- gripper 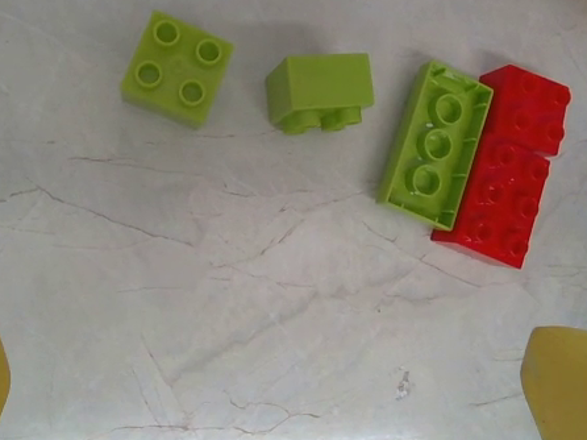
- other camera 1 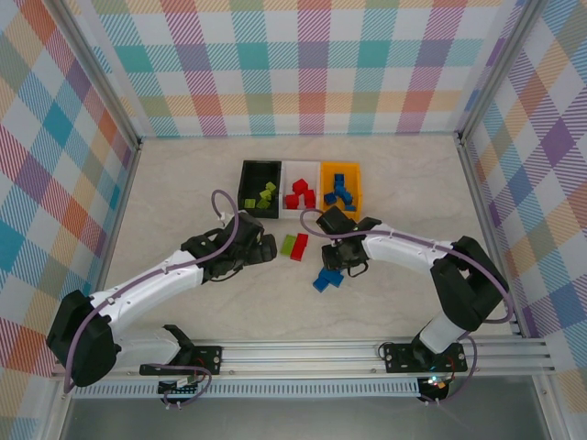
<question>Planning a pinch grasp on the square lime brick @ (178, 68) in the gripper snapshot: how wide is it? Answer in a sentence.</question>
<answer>The real width of the square lime brick @ (178, 68) in the gripper snapshot is roughly 0.032 metres.</answer>
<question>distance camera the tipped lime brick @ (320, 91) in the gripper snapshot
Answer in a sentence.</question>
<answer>The camera sees the tipped lime brick @ (320, 91) in the gripper snapshot at a depth of 0.182 metres.</answer>
